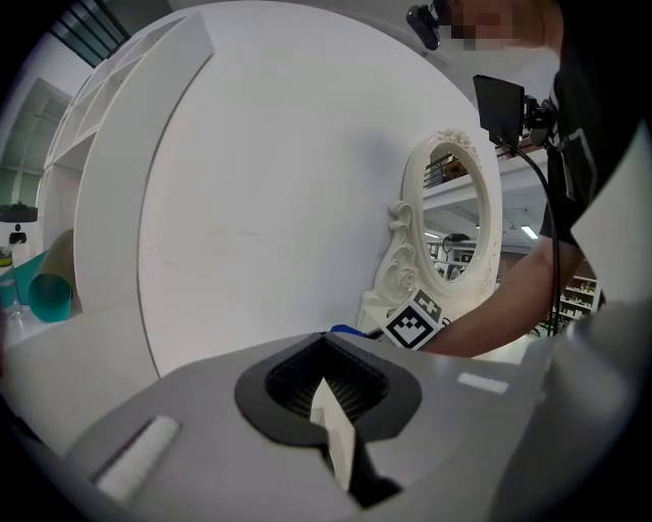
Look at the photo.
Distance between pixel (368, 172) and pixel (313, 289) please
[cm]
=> 40.2 cm.
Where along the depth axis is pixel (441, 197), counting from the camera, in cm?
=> 276.6 cm.
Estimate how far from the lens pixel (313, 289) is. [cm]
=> 45.6 cm.
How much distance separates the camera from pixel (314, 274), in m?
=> 0.452 m.
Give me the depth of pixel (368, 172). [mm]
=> 439 mm.
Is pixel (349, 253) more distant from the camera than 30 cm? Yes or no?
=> Yes.
